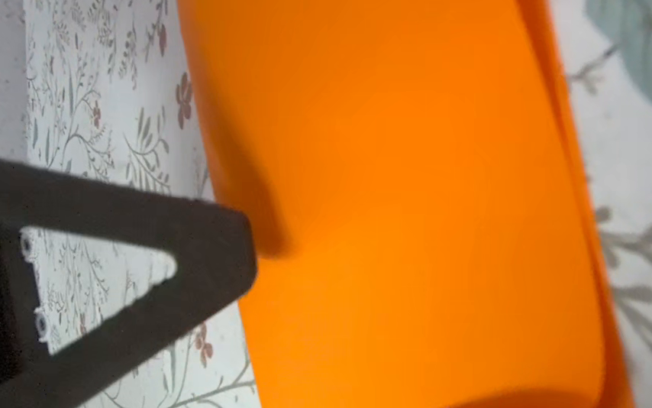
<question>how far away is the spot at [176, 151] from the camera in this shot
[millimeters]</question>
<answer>198 millimeters.</answer>
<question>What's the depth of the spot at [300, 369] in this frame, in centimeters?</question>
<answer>12.3 centimeters.</answer>
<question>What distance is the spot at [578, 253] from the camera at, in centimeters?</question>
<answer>6.7 centimeters.</answer>
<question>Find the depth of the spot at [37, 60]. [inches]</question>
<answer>18.0 inches.</answer>
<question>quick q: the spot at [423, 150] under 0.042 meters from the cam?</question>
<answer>No.</answer>
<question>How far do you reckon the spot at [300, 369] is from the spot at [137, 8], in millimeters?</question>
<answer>174 millimeters.</answer>
